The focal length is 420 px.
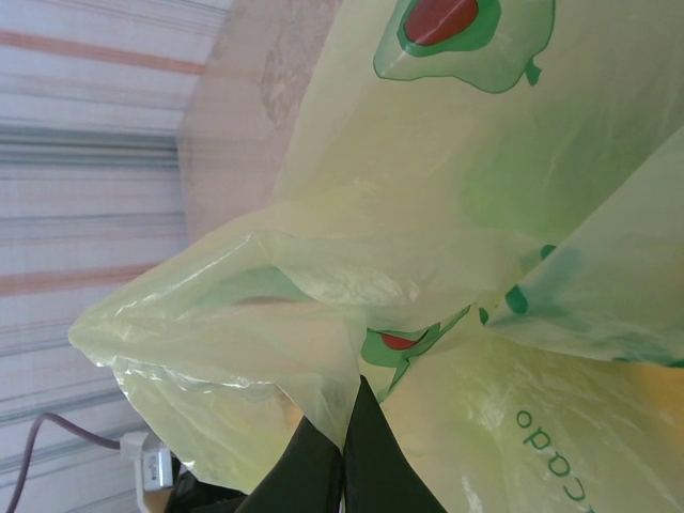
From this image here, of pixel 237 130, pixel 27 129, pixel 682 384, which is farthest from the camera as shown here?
pixel 27 129

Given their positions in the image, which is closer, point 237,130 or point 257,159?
point 257,159

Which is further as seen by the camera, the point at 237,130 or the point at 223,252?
the point at 237,130

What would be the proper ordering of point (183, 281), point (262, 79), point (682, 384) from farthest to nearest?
point (262, 79) → point (682, 384) → point (183, 281)

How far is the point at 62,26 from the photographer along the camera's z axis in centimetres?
51.1

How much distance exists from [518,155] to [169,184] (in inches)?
33.03

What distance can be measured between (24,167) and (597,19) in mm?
906

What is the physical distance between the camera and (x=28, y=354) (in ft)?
2.381

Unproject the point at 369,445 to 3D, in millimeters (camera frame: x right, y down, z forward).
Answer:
(5, 29, 64)

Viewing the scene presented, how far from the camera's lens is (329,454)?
63mm

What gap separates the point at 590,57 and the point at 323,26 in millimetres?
236

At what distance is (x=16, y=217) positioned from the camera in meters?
0.745

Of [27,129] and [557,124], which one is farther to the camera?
[27,129]

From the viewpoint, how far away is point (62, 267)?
30.28 inches

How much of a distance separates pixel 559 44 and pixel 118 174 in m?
0.864

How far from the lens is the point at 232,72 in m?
0.530

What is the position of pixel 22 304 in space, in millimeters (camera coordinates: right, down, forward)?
(-556, 88, 732)

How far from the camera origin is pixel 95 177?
2.678 ft

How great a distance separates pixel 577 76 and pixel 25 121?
0.860 meters

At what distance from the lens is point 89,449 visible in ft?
2.463

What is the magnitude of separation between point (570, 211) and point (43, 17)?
0.610m

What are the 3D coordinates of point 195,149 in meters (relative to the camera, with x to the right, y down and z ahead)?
(-0.249, -0.180, 0.723)

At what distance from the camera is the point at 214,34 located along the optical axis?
56.6cm
